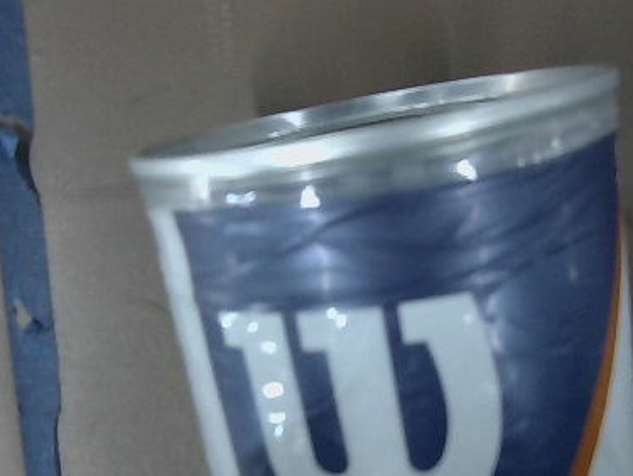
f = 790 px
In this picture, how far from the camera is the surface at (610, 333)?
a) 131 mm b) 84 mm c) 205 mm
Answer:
a
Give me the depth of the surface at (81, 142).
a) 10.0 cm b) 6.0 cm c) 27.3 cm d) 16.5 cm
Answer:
d
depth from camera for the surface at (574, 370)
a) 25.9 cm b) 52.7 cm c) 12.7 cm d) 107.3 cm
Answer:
c
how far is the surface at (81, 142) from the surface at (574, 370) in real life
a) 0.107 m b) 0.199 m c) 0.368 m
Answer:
a
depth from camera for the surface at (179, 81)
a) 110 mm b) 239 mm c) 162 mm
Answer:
c
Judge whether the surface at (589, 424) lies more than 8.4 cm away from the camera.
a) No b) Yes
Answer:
b
